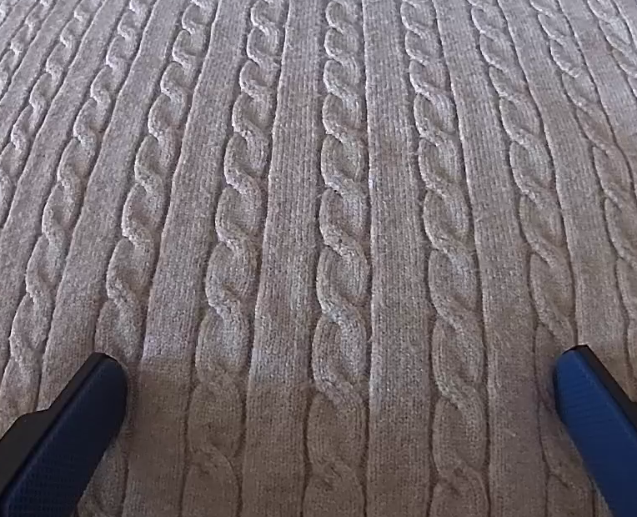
Tell me if the spot at pixel x=393, y=443 is beyond 5 centimetres from the camera. (yes/no)
=> Yes
Is the camera closer to the spot at pixel x=235, y=92 than to the spot at pixel x=594, y=513? (yes/no)
=> No
Work out how far the spot at pixel x=540, y=218 is from the camera's viewpoint. Roughly is fine. Don't use digits.
=> Thirteen centimetres
